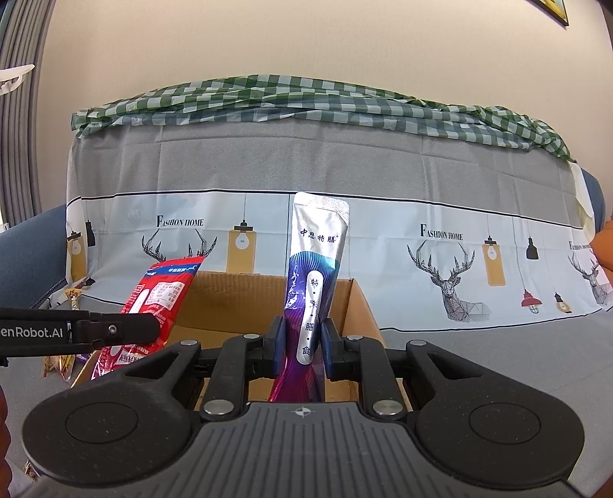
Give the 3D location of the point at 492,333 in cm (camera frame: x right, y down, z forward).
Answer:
(38.4, 15.5, 47.8)

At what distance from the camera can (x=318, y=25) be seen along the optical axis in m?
0.644

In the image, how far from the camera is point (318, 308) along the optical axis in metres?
0.126

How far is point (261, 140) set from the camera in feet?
1.972

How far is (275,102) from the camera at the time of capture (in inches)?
23.00

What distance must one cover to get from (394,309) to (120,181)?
69.8cm

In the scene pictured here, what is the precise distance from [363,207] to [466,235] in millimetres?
274

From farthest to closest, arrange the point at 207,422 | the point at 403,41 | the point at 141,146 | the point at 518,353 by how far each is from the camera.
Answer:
the point at 403,41
the point at 141,146
the point at 518,353
the point at 207,422

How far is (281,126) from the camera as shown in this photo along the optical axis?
0.599 metres

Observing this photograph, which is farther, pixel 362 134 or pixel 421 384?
pixel 362 134

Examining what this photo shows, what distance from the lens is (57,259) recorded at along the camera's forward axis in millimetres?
461

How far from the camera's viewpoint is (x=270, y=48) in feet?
2.185

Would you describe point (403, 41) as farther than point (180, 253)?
Yes

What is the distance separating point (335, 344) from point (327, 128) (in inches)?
23.93

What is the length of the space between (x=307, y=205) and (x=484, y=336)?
20.01 inches

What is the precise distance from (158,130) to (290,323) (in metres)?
0.660

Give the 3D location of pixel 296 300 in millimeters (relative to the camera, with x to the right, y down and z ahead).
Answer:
(-4, 20, 132)

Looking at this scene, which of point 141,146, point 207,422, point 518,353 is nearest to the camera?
point 207,422

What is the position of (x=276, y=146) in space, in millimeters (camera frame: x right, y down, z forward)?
(-61, -246, 605)

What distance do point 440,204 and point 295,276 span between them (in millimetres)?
609

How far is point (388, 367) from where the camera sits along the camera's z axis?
0.248 ft

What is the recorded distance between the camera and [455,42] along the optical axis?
65.1 cm

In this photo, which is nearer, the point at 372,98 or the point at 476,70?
the point at 372,98
